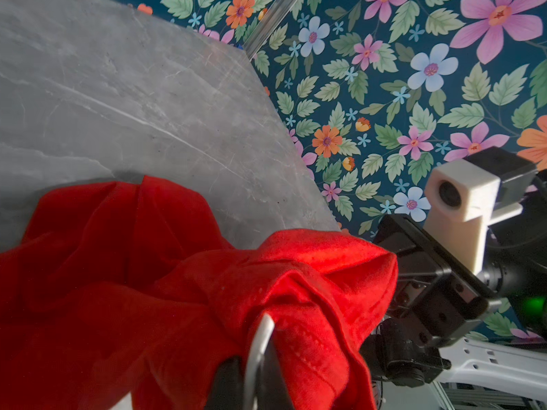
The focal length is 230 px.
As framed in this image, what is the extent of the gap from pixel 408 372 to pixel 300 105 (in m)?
0.65

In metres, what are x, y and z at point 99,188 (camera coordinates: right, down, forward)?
(-0.182, -0.017, 0.222)

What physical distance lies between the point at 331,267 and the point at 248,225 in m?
0.29

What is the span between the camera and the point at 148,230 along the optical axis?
229 millimetres

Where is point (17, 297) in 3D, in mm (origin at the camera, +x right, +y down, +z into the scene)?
(-197, 67, 156)

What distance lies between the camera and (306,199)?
2.007ft

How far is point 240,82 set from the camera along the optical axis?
60.3 centimetres

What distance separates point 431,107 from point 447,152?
10.5 centimetres

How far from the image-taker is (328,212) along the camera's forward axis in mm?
676

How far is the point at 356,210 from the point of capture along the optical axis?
28.49 inches

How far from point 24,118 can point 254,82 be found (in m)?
0.55

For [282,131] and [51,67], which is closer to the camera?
[51,67]

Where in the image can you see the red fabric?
(148, 301)

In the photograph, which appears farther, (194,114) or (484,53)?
(484,53)

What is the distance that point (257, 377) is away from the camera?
0.07m

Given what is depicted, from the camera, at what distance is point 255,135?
55.4 cm

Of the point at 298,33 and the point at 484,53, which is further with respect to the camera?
the point at 298,33

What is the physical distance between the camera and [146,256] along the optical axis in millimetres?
221
